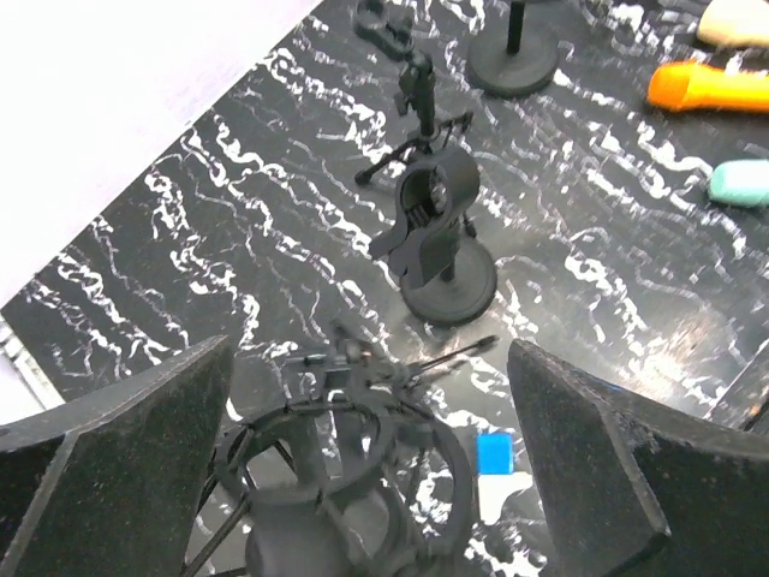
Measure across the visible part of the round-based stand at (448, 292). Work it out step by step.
True size ≈ 10.6 cm
Endpoints: (417, 316), (493, 259)
Size in pixels = √((493 − 417)² + (316 − 259)²) = 95 px
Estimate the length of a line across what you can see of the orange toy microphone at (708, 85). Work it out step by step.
True size ≈ 4.4 cm
Endpoints: (708, 65), (708, 107)
Size in pixels = 107 − 65 = 42 px
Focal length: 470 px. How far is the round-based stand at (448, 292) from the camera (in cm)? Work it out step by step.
Depth = focal length × true size / size in pixels = 470 × 10.6 / 95 = 52.4 cm
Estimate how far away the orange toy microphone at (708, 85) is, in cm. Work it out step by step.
Depth = focal length × true size / size in pixels = 470 × 4.4 / 42 = 49.2 cm
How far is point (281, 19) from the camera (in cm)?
65.7
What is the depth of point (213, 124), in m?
0.650
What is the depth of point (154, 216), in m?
0.626
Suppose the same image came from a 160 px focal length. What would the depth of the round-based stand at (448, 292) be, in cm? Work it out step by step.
Depth = focal length × true size / size in pixels = 160 × 10.6 / 95 = 17.9 cm
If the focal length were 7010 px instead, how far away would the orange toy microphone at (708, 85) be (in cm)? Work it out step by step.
Depth = focal length × true size / size in pixels = 7010 × 4.4 / 42 = 734.4 cm
